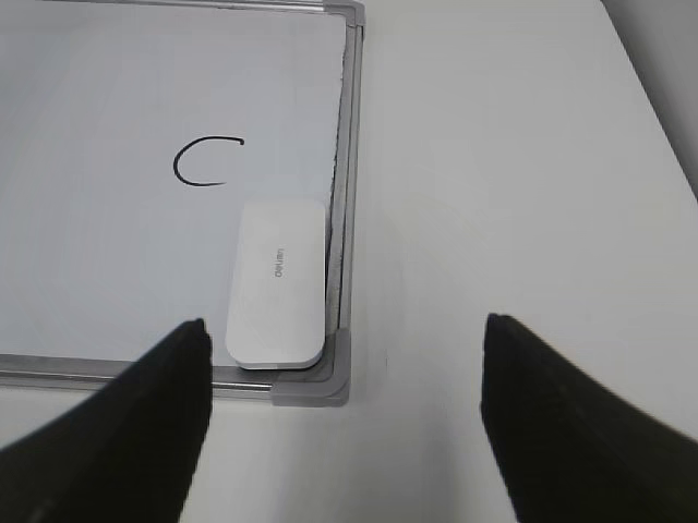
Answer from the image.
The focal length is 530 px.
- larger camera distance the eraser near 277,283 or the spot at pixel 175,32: The spot at pixel 175,32.
